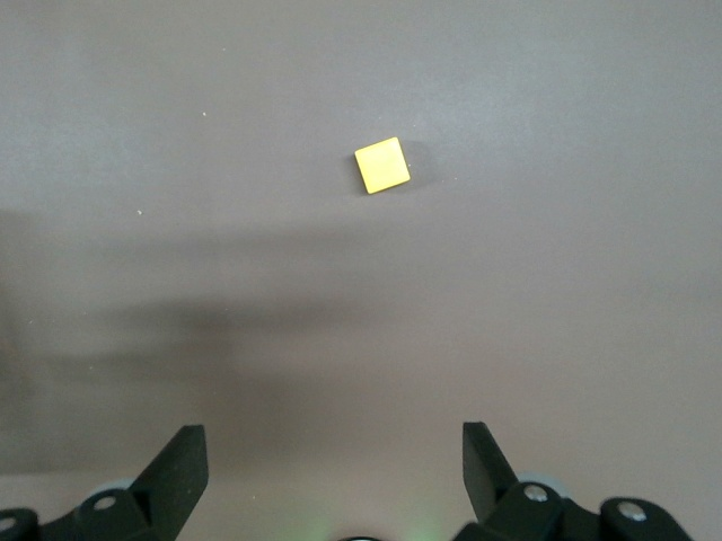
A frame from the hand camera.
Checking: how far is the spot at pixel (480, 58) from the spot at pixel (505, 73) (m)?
0.035
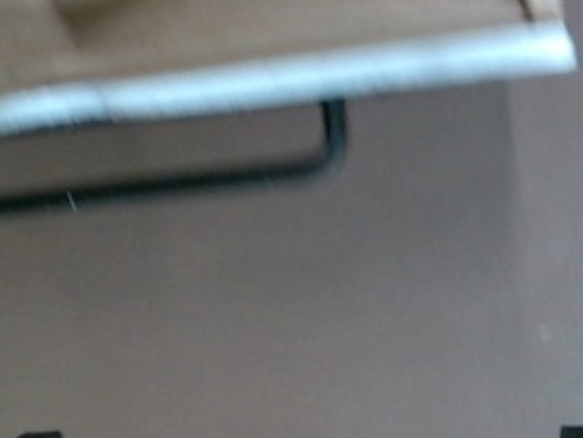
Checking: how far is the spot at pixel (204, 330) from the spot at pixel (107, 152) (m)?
0.111
